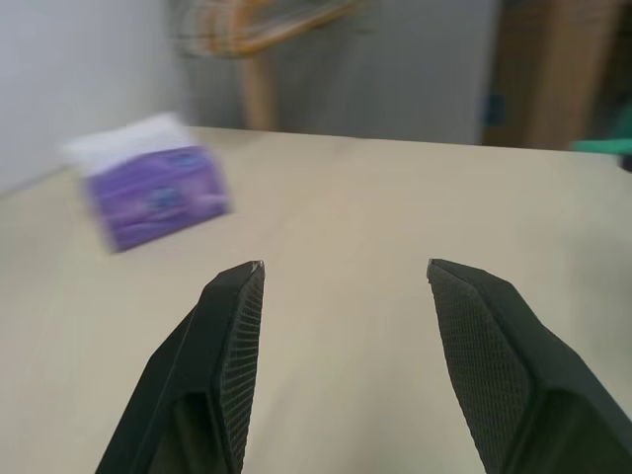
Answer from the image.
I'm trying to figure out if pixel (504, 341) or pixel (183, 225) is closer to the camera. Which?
pixel (504, 341)

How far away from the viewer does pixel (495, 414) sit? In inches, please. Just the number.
2.7

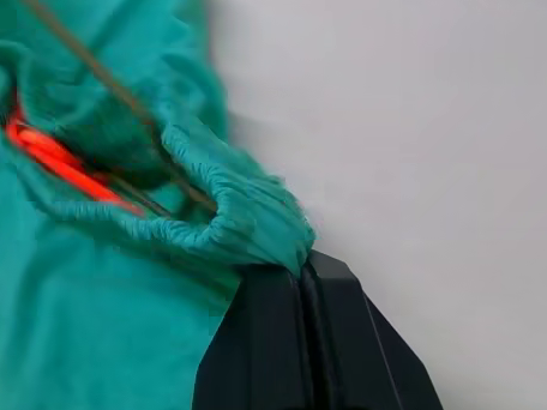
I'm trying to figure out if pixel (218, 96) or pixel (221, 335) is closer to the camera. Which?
pixel (221, 335)

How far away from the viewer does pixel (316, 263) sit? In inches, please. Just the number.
3.2

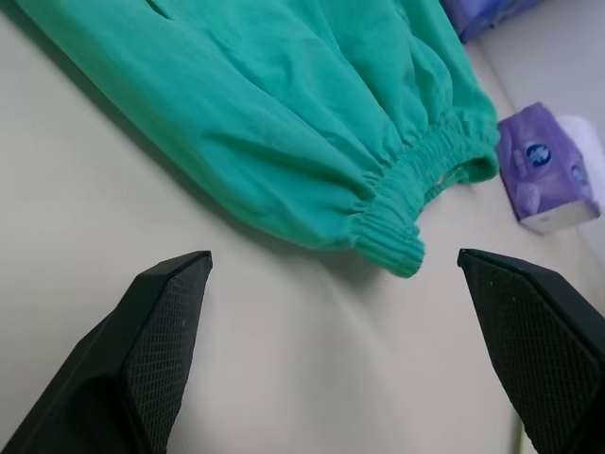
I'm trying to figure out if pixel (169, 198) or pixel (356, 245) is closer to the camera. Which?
pixel (169, 198)

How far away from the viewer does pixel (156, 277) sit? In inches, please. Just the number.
2.9

